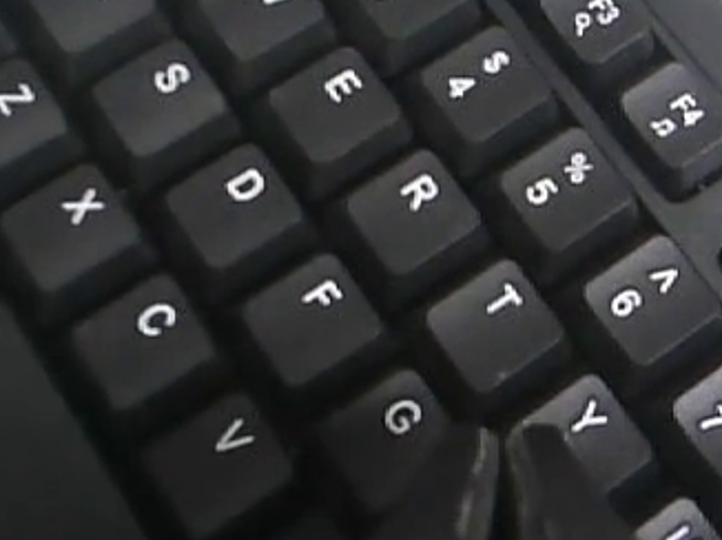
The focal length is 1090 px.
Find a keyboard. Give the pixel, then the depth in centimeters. (244,193), 14.7 centimeters
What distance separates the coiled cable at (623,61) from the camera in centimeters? No coiled cable in view, so I can't say.
